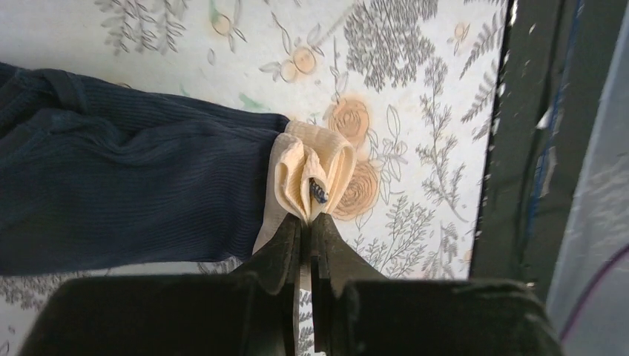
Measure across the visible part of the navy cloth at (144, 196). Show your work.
True size ~ 7.7 cm
Endpoints: (144, 93), (144, 262)
Size in the image = 262 - 93 = 169 px
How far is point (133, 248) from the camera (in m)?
0.14
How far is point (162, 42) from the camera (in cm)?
13.4
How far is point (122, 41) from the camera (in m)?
0.13
